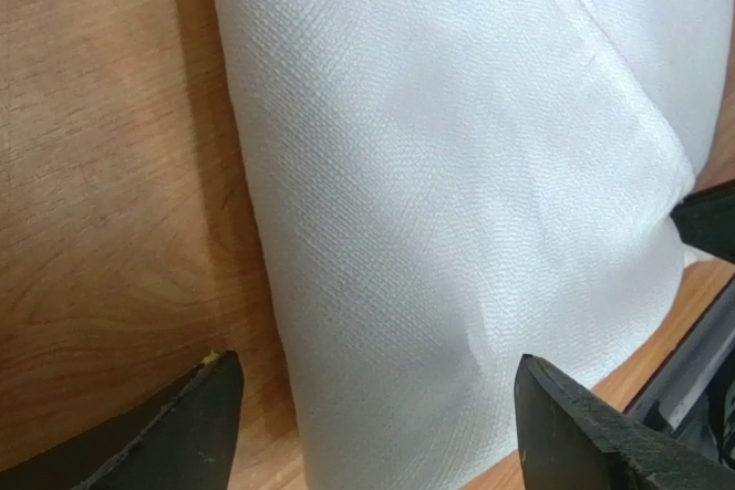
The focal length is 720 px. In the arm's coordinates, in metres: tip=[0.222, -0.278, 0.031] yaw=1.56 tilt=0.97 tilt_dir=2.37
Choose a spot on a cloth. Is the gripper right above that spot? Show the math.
Cloth: pixel (479, 52)
Where the gripper would land: (343, 364)
Error right in the image ≈ 0.050 m
Error up in the image ≈ 0.069 m
Image right, in the arm's axes = (cos(yaw), sin(yaw)) = (cos(1.56), sin(1.56)) = (0.011, 1.000)
Image up, in the arm's axes = (-sin(yaw), cos(yaw)) = (-1.000, 0.011)
Move = error right × image right + error up × image up = 0.050 × (0.011, 1.000) + 0.069 × (-1.000, 0.011) = (-0.068, 0.051) m
Goal = tip + move = (0.222, -0.278) + (-0.068, 0.051) = (0.154, -0.227) m
Distance to move = √((-0.068)² + 0.051²) = 0.085 m
Lined up (within 0.02 m)? 0.085 ≥ 0.02, so no
